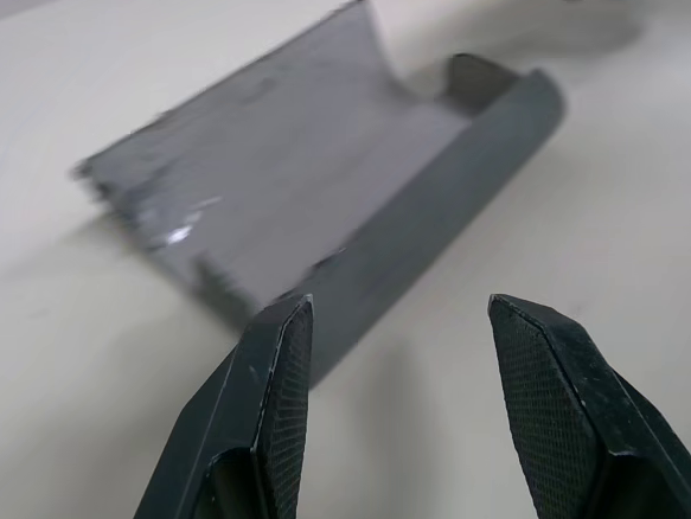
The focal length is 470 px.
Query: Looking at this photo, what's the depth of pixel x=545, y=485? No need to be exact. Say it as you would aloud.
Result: three inches
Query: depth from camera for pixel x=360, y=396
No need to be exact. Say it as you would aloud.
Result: six inches
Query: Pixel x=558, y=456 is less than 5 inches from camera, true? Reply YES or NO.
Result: YES
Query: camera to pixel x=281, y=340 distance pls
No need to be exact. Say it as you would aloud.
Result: three inches
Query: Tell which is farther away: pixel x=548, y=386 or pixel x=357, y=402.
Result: pixel x=357, y=402
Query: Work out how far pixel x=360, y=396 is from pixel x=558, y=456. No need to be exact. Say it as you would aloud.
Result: three inches
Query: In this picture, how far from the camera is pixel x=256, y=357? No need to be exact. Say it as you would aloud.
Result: three inches
